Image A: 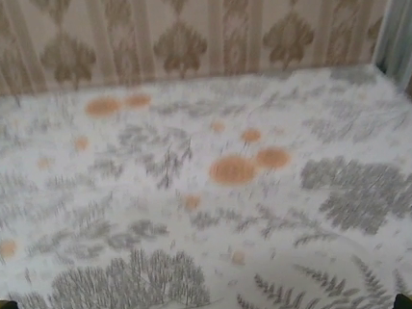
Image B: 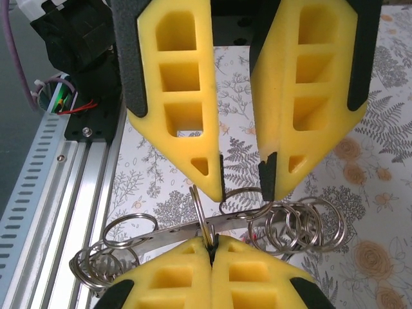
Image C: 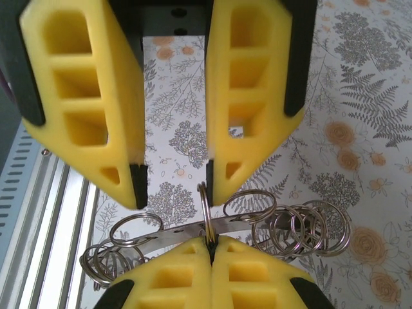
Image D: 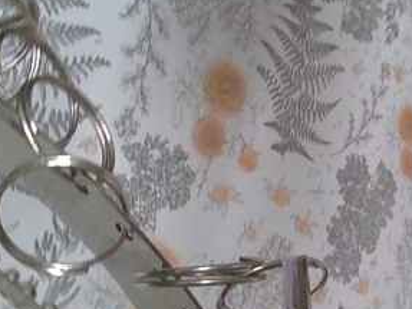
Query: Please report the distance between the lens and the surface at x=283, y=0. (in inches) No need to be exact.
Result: ~19 in
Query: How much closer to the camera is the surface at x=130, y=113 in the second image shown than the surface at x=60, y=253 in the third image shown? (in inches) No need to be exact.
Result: 8 in
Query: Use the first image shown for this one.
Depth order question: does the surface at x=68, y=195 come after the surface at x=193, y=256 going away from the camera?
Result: Yes
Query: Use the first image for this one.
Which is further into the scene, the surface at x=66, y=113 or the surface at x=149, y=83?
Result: The surface at x=149, y=83
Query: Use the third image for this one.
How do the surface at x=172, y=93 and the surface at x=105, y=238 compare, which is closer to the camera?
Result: The surface at x=105, y=238
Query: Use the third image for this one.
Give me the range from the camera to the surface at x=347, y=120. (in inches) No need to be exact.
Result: ~14 in
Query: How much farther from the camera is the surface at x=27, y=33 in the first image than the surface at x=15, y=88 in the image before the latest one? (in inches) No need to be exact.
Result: 15 in
